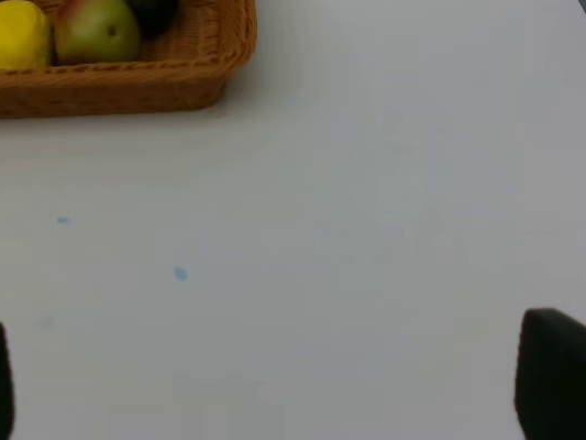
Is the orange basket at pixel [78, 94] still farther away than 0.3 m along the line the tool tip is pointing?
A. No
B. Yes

B

